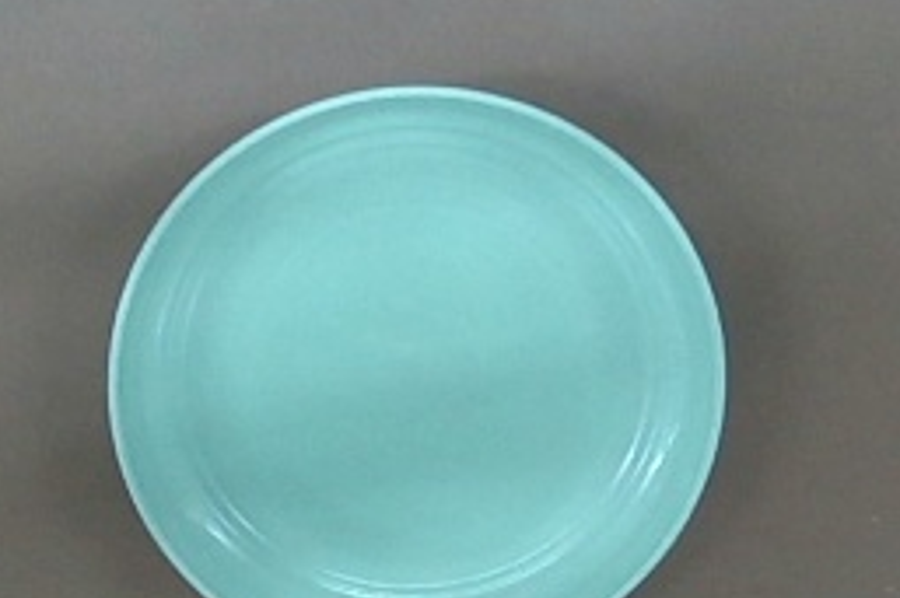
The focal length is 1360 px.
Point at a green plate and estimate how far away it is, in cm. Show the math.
Position in the image: (418, 351)
Opposite edges: (110, 381), (723, 381)
Span in pixels = 723 - 110 = 613 px
Physical span ≈ 19.7 cm
Distance = focal length × physical span / span in pixels = 1360 × 19.7 / 613 = 43.7 cm
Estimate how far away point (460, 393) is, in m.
0.46
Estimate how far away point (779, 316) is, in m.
0.46
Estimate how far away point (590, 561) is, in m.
0.46
